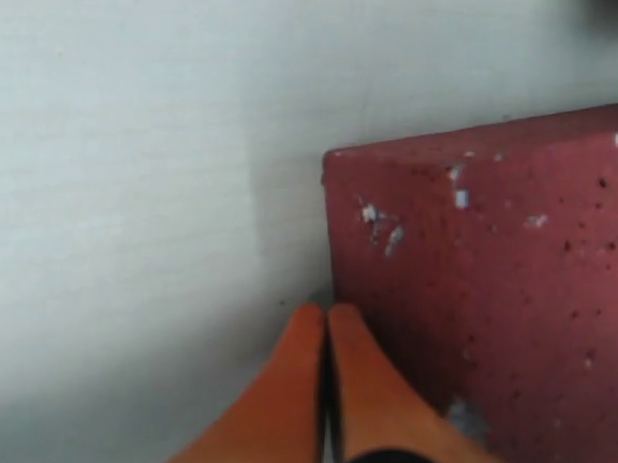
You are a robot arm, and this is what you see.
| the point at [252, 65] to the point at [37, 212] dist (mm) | 53 |
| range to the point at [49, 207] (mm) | 103 |
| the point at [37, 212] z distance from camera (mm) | 102 |
